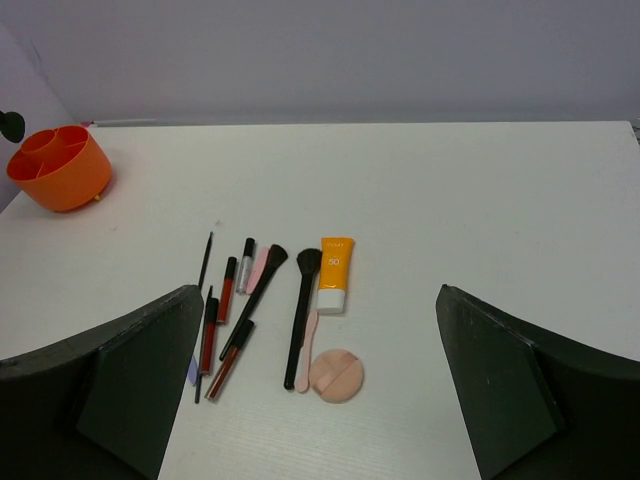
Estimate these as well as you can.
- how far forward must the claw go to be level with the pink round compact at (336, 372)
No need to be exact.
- approx. 9 centimetres
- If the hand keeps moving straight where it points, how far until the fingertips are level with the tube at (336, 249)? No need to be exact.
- approx. 25 centimetres
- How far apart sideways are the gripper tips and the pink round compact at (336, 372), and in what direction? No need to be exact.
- 2 centimetres to the right
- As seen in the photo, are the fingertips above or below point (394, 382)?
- above
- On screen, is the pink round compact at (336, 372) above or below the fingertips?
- below
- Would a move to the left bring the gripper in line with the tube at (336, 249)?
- no
